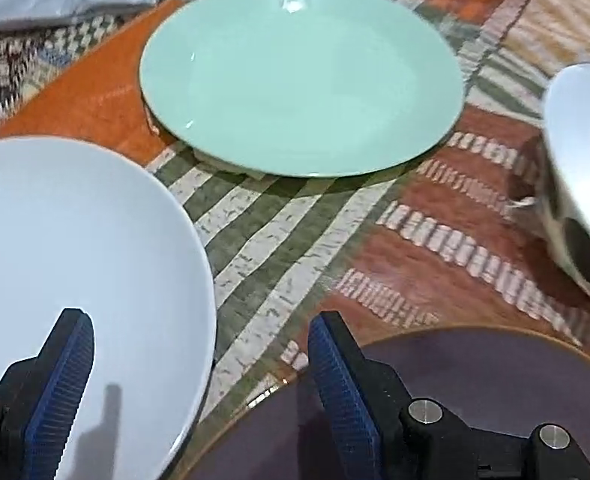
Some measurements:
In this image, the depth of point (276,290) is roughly 177 mm.
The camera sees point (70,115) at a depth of 228 mm.
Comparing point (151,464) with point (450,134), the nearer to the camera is point (151,464).
